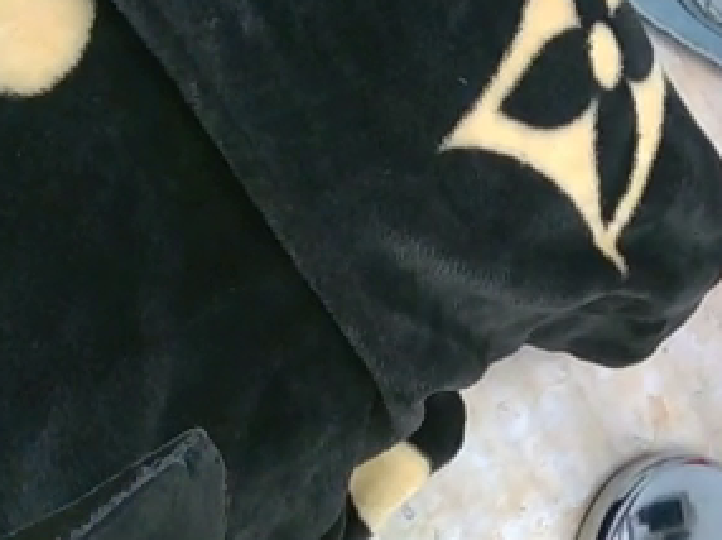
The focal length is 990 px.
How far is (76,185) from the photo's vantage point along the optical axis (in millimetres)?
247

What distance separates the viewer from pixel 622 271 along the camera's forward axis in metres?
0.375

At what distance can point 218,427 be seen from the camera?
27.7 cm

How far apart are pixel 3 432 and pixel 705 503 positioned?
42.2cm

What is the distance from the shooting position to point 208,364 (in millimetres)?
270

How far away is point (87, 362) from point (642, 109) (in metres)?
0.222

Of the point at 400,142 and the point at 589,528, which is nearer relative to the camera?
the point at 400,142

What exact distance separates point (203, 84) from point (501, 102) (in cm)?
10.5

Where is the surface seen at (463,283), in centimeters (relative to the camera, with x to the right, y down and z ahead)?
(3.4, 0.5, 32.1)

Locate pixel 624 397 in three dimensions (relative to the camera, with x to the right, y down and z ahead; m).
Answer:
(0.153, 0.074, 0.556)

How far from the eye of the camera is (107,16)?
25.4cm

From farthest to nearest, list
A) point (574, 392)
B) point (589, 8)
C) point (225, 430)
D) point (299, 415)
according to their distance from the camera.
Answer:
point (574, 392), point (589, 8), point (299, 415), point (225, 430)

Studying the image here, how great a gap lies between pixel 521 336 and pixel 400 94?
13.8cm

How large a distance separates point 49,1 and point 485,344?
19.4 centimetres

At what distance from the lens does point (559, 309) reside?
1.190 ft

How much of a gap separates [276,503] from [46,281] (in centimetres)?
11.3

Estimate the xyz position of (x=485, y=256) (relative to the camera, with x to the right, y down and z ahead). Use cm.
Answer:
(4.1, -0.4, 32.3)

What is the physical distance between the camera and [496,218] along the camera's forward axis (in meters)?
0.325

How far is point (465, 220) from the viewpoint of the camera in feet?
1.031

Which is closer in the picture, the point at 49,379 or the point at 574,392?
the point at 49,379

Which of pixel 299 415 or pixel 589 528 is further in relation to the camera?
pixel 589 528

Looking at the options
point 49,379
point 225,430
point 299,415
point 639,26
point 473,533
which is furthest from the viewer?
point 473,533

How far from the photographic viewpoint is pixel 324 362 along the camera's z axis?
298 millimetres
